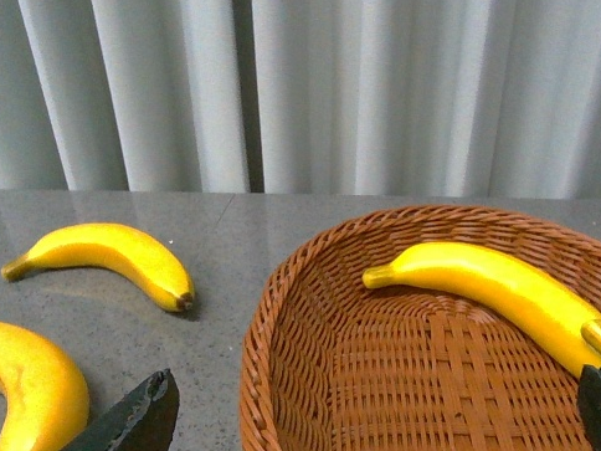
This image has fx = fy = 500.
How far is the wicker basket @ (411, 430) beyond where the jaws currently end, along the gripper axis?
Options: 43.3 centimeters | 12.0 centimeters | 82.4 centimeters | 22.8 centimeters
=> 12.0 centimeters
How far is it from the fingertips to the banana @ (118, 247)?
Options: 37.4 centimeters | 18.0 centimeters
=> 37.4 centimeters
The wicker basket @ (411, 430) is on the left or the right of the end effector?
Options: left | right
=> right
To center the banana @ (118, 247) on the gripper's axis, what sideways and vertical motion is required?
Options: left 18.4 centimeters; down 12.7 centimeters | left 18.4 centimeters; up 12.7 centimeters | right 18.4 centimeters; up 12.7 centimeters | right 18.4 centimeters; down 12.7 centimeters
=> left 18.4 centimeters; down 12.7 centimeters
